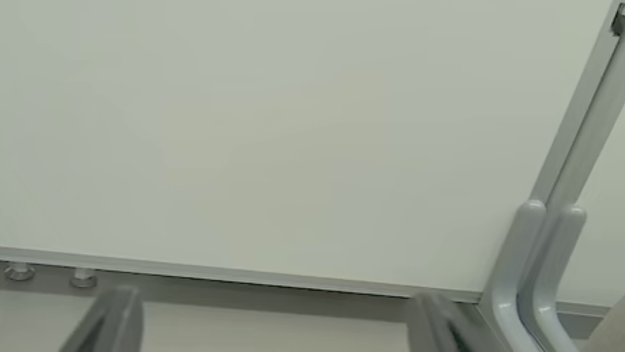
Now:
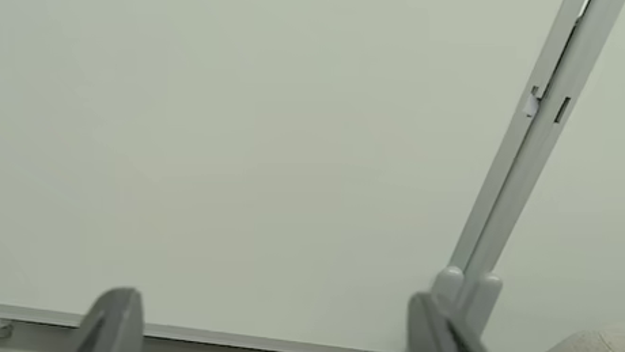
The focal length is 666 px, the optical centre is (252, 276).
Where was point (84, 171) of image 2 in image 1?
[161, 119]
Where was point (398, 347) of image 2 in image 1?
[479, 284]
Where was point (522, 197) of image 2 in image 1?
[609, 122]
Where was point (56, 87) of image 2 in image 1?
[130, 35]
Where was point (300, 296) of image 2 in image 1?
[378, 236]
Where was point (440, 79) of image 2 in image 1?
[521, 1]
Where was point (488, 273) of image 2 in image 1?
[571, 205]
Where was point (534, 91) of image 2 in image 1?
[620, 9]
